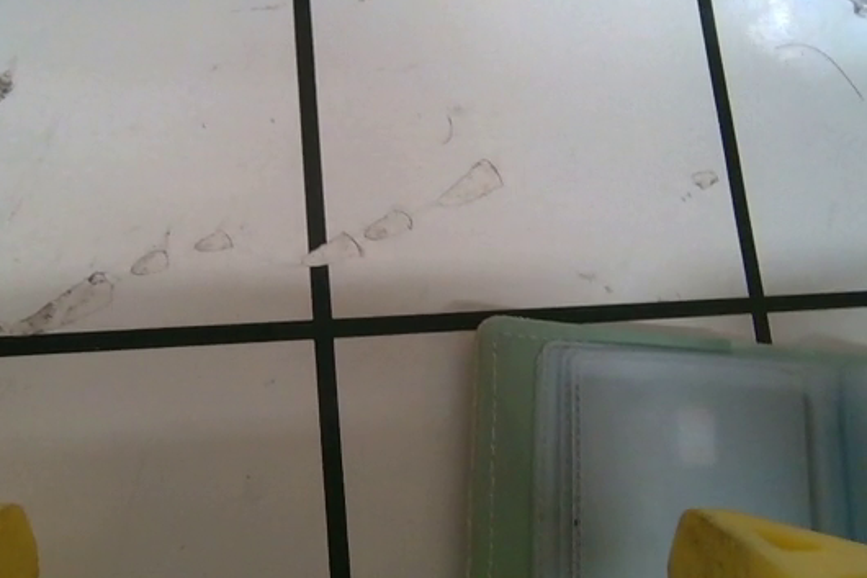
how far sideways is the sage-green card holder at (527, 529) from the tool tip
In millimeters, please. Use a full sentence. Relative to the jaws, the side-to-side position of the sage-green card holder at (527, 529) is 35 millimeters to the right.
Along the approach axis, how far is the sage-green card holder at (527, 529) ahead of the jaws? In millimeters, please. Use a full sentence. The along-axis distance from the fingertips to the sage-green card holder at (527, 529) works out to 26 millimeters.
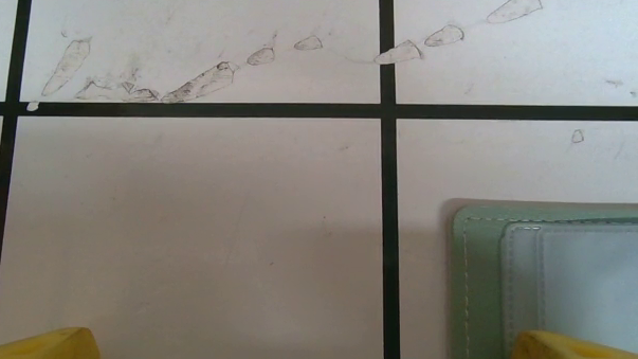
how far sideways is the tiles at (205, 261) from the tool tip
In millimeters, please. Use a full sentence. Relative to the jaws, the side-to-side position of the tiles at (205, 261) is 24 millimeters to the left.
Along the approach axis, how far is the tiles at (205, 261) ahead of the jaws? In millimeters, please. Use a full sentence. The along-axis distance from the fingertips to the tiles at (205, 261) works out to 17 millimeters.
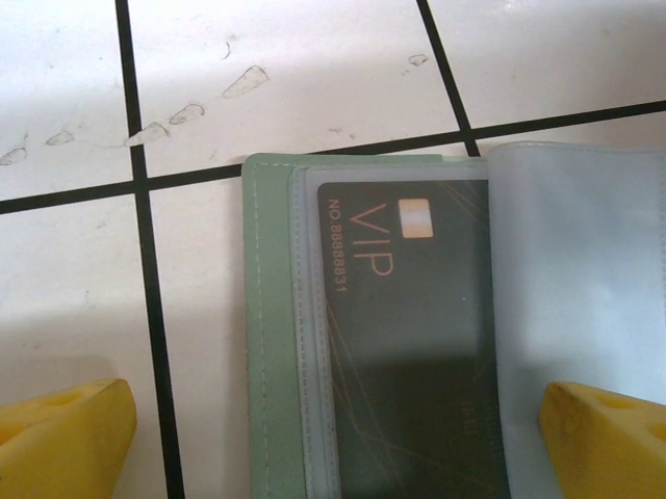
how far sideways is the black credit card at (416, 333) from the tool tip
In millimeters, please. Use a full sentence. Relative to the jaws, the side-to-side position of the black credit card at (416, 333) is 20 millimeters to the right.
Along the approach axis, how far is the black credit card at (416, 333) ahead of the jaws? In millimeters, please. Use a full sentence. The along-axis distance from the fingertips to the black credit card at (416, 333) works out to 15 millimeters.
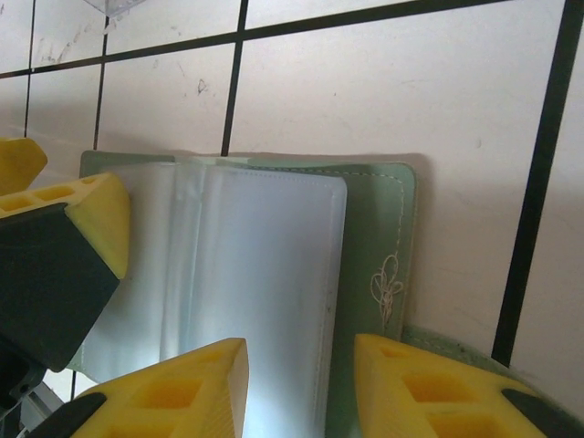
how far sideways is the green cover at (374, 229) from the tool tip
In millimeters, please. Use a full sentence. Relative to the jaws, the side-to-side position of the green cover at (374, 229) is 21 millimeters to the right.
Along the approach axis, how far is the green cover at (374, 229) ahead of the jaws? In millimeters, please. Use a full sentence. The along-axis distance from the fingertips to the green cover at (374, 229) works out to 21 millimeters.
